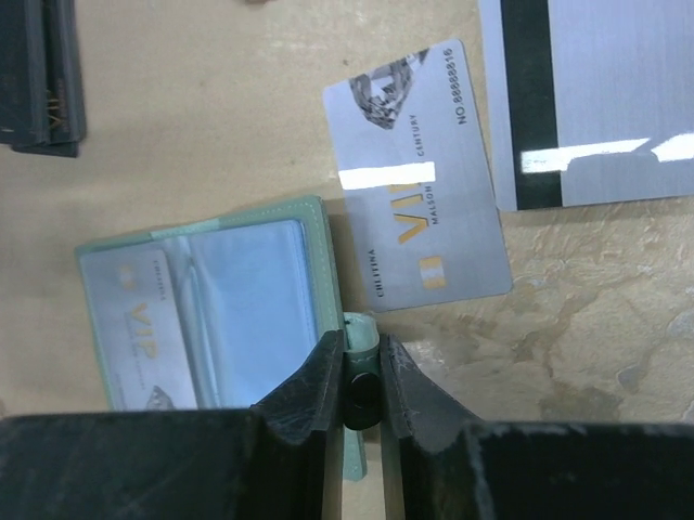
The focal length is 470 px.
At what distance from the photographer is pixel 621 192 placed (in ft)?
0.410

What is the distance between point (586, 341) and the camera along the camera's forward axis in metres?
0.145

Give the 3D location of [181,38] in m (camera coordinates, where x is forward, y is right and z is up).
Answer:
(0.204, -0.070, 0.094)

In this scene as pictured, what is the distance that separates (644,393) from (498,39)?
116 millimetres

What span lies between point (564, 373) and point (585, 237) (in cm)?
4.5

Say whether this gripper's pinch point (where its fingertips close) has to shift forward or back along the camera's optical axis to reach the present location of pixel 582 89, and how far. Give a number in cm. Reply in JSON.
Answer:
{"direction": "back", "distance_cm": 2.1}

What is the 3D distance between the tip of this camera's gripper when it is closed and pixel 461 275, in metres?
0.043

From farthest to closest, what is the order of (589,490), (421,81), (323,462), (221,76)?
(221,76) → (421,81) → (323,462) → (589,490)

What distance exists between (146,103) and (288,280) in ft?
0.367

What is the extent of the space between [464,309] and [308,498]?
0.380 feet

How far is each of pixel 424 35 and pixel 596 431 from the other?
15.3 centimetres

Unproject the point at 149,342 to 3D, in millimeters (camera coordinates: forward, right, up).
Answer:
(221, -91, -38)

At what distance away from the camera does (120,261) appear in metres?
0.222

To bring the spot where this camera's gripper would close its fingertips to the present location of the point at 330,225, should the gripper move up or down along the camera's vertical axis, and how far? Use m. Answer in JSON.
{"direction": "up", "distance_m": 0.041}

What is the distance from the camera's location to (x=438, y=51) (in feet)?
0.508

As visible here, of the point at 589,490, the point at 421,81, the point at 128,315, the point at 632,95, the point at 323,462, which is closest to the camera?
the point at 589,490

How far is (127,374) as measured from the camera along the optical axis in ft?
0.762

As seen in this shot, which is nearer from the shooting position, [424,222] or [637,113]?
[637,113]

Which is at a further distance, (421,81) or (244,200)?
(244,200)

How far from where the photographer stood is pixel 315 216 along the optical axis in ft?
0.565

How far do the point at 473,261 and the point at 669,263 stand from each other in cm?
5.8

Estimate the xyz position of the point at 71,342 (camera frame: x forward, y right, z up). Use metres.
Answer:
(0.269, -0.154, -0.046)

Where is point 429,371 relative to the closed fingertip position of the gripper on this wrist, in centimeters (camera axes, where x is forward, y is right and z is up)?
(2.4, 2.5, -1.3)

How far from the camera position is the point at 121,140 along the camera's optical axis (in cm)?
22.9

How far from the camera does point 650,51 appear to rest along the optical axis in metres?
0.118

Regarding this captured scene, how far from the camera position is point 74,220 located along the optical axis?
0.253 metres

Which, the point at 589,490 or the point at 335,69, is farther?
the point at 335,69
